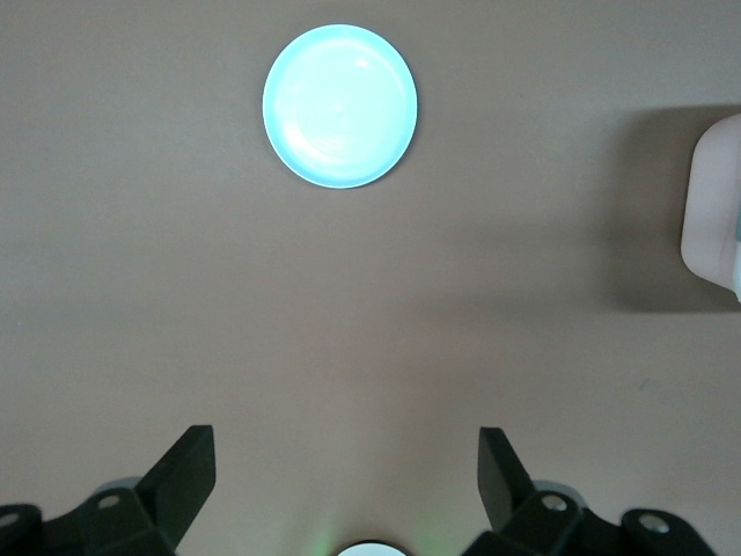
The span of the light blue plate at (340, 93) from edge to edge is 18.4 centimetres.
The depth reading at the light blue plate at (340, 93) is 54.0 centimetres.
